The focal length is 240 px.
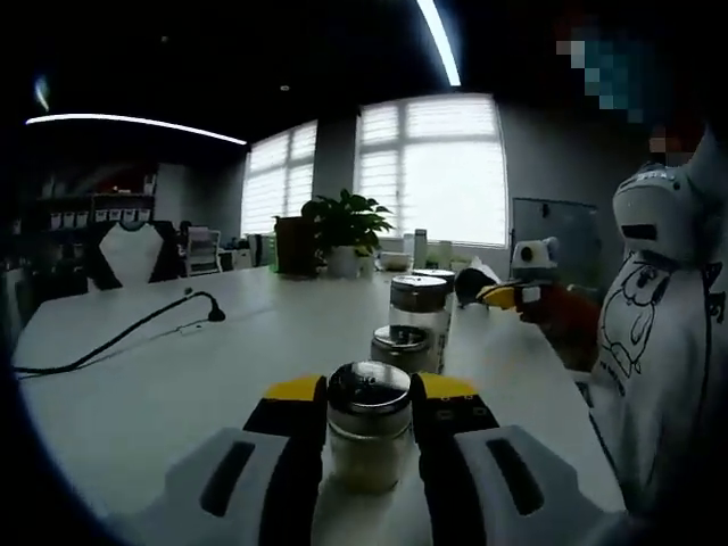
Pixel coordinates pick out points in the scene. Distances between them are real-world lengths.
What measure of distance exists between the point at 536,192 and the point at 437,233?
1.163 meters

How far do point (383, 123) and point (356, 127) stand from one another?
14.10 inches

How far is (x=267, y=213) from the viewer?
352.0cm

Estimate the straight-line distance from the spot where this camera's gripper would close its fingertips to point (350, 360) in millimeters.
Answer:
196

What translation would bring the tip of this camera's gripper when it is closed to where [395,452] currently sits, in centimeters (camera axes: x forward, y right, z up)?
(-2.2, 1.5, -4.7)

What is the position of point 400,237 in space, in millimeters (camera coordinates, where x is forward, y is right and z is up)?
(2605, 315, 370)

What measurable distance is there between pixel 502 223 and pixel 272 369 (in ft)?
7.917

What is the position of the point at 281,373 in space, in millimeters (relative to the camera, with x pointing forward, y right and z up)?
(255, -109, -124)

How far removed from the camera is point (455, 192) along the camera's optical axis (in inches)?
90.65

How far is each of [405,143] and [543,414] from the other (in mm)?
2826

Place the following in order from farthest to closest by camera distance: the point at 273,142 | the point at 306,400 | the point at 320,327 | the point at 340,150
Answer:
the point at 273,142 > the point at 340,150 > the point at 320,327 > the point at 306,400

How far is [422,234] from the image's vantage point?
120.2 centimetres

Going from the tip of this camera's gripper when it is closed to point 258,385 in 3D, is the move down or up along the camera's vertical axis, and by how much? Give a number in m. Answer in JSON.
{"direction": "down", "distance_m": 0.077}

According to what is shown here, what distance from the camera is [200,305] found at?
0.467 metres

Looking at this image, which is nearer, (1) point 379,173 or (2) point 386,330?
(2) point 386,330

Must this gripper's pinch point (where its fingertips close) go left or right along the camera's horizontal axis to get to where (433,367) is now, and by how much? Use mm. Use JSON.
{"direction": "right", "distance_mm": 65}

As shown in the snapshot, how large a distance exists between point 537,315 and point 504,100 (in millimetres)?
2762

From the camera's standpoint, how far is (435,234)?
245.8 centimetres

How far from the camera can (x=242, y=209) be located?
379.8 centimetres

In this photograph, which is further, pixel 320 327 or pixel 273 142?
pixel 273 142

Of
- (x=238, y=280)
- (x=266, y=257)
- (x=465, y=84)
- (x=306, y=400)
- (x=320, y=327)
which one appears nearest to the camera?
(x=306, y=400)

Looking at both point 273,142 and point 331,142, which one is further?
point 273,142

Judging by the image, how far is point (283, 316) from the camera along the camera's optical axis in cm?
46.6

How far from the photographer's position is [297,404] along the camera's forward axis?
0.253ft

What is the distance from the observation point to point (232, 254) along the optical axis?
2.786 m

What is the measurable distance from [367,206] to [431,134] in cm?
195.1

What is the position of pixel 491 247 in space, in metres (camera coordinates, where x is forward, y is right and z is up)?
(2.131, 1.171, 0.229)
